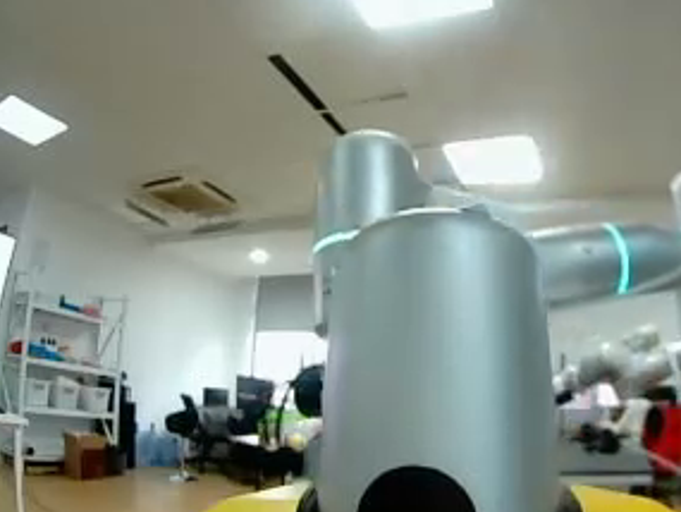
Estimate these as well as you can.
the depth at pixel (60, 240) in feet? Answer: about 15.0 ft
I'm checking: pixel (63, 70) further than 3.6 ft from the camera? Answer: yes
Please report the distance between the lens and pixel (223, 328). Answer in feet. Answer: about 19.9 ft
